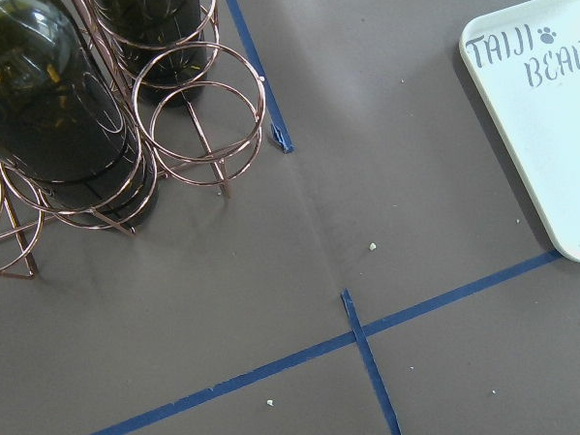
The surface at (355, 155) lies at roughly 0.429 metres from the camera.
The distance from the camera to the surface at (320, 96) is 0.436 metres.
The camera sees the surface at (306, 425) at a depth of 0.376 metres.
The picture puts the surface at (21, 262) at a depth of 0.372 metres.
